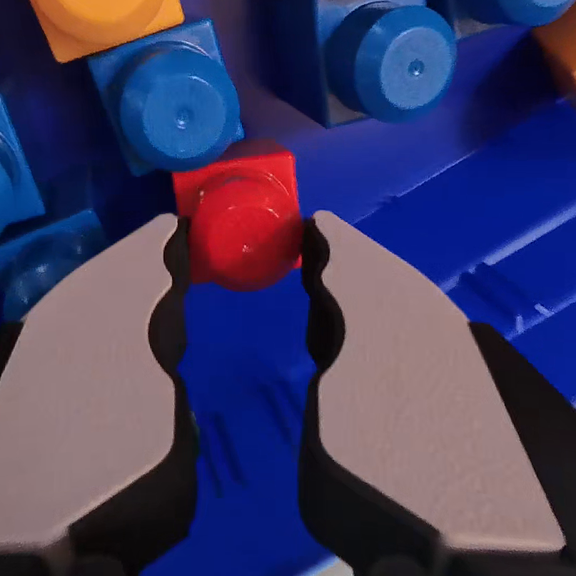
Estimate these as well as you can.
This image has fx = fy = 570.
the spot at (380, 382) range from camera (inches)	3.3
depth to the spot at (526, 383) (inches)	3.4
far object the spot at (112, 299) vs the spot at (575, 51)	spot at (575, 51)
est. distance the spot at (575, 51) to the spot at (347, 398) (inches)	6.3
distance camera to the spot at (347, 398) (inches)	3.2
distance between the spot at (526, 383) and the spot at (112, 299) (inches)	2.6
